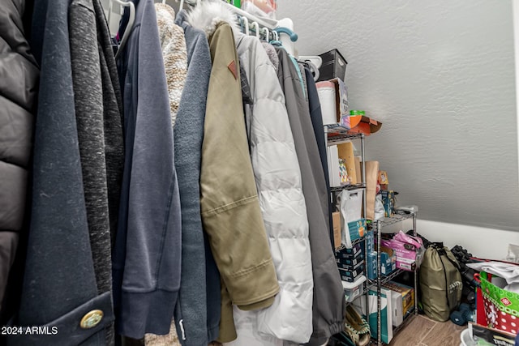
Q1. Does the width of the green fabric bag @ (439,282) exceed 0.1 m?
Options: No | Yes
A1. Yes

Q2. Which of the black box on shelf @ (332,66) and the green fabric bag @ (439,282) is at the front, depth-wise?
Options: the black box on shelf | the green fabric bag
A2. the black box on shelf

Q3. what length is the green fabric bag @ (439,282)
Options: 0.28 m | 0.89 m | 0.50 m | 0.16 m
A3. 0.50 m

